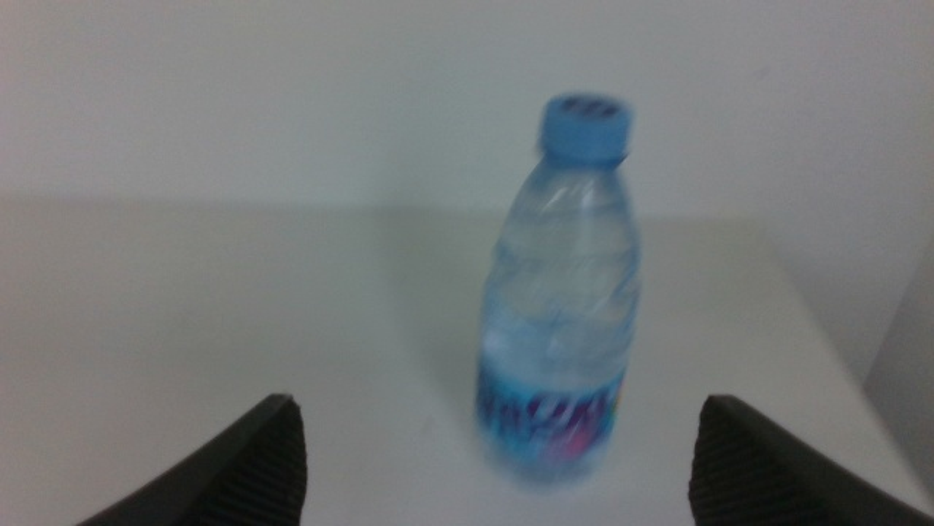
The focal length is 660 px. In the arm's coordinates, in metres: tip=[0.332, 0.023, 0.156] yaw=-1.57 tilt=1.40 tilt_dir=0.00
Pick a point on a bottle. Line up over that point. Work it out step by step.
Bottle: at (562, 292)
Spot straight below the gripper: below the image
Gap right in the image: about 0.029 m
Gap up in the image: about 0.119 m
Image right, in the arm's axes = (cos(yaw), sin(yaw)) = (cos(-1.57), sin(-1.57)) = (0.001, -1.000)
Image up, in the arm's axes = (-sin(yaw), cos(yaw)) = (1.000, 0.001)
Move = gap right * image right + gap up * image up = 0.029 * (0.001, -1.000) + 0.119 * (1.000, 0.001) = (0.119, -0.029) m
Goal = tip + move = (0.332, 0.023) + (0.119, -0.029) = (0.451, -0.006) m
Length of the move = sqrt(0.119^2 + (-0.029)^2) = 0.122 m
Lined up before moving (within 0.02 m)? 0.122 >= 0.02, so no
